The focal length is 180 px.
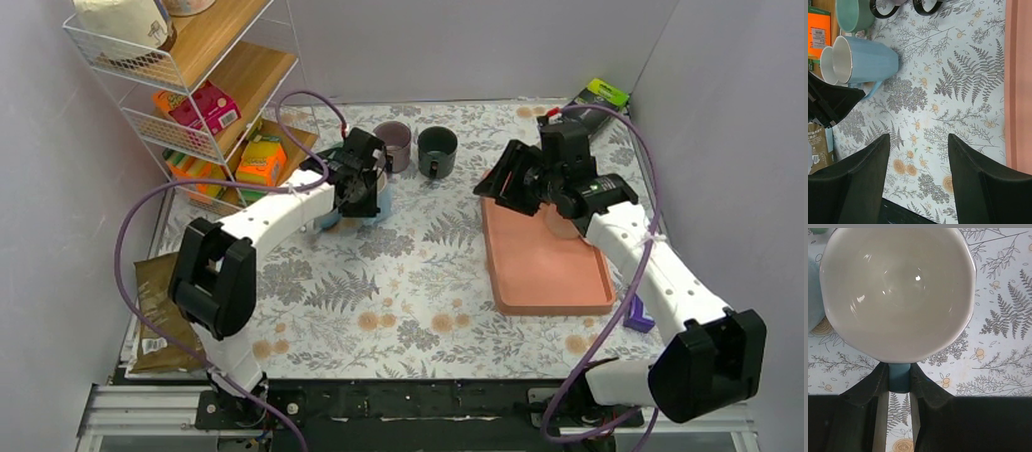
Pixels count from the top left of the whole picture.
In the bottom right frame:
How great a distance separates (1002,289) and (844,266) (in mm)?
201

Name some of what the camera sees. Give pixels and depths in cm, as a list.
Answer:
- mug (896, 293): 11.7 cm

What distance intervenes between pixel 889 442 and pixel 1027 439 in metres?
0.299

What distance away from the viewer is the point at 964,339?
250 mm

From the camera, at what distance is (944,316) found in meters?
0.110

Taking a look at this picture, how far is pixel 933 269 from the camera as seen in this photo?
0.355ft

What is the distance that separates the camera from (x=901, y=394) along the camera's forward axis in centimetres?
25.9

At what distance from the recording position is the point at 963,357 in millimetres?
258

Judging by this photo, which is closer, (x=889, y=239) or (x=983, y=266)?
(x=889, y=239)

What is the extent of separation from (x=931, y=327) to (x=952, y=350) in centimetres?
14.6

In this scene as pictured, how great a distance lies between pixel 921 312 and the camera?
4.56 inches

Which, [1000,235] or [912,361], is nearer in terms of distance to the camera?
[912,361]

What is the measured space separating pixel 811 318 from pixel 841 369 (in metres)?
0.107

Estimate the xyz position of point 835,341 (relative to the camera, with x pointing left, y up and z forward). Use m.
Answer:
(0.105, -0.003, 0.218)

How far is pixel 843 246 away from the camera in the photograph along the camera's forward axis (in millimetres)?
94

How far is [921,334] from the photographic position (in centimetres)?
11.2

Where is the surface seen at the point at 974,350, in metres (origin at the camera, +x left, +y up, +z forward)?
(-0.074, -0.014, 0.258)

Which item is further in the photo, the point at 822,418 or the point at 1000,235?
the point at 1000,235
